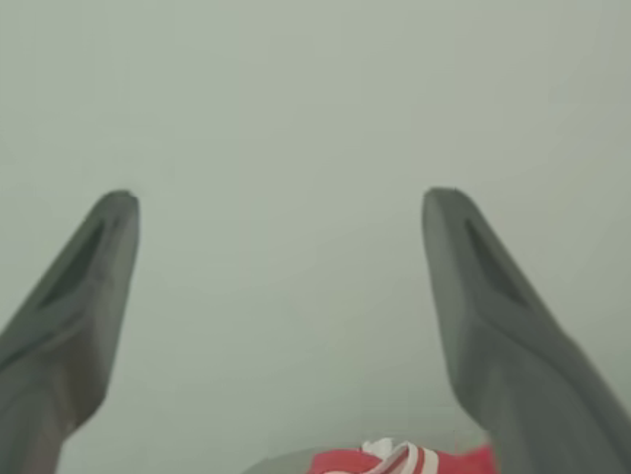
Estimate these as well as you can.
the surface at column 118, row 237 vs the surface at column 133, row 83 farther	The surface at column 133, row 83
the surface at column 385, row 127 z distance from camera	53.2 cm
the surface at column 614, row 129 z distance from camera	49.7 cm
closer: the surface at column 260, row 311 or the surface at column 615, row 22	The surface at column 615, row 22
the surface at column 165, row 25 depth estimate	54.2 cm
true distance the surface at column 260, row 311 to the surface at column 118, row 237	51.5 cm
